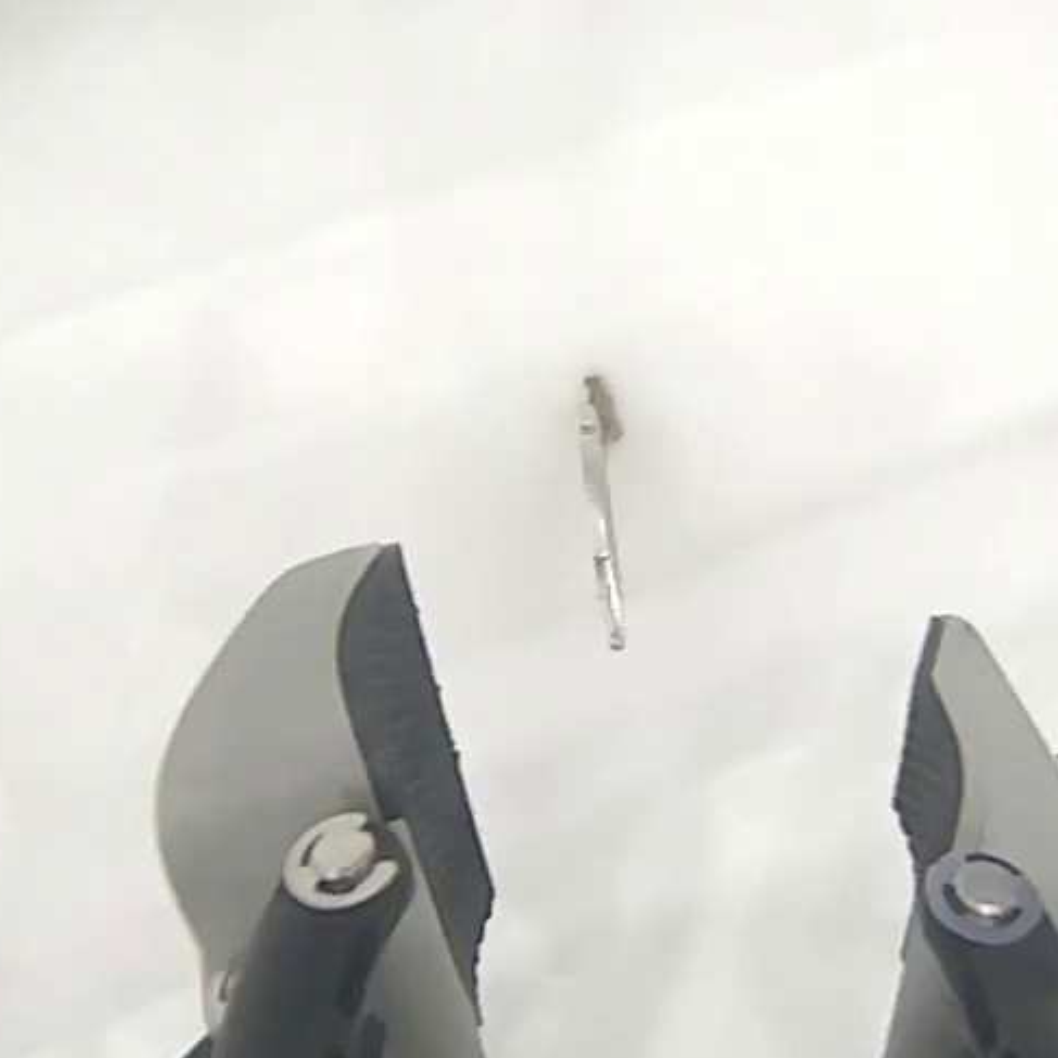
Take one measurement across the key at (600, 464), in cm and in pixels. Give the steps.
True span ~ 4.9 cm
Endpoints: (599, 374), (604, 628)
Apparent span = sqrt((604 - 599)**2 + (628 - 374)**2) = 254 px
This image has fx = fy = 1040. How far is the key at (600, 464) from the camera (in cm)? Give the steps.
Depth = focal length * true span / apparent span = 1040 * 4.9 / 254 = 20.1 cm
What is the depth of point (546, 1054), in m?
0.26
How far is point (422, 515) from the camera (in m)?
0.18
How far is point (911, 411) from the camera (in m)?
0.20
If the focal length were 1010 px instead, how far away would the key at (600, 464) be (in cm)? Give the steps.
Depth = focal length * true span / apparent span = 1010 * 4.9 / 254 = 19.5 cm
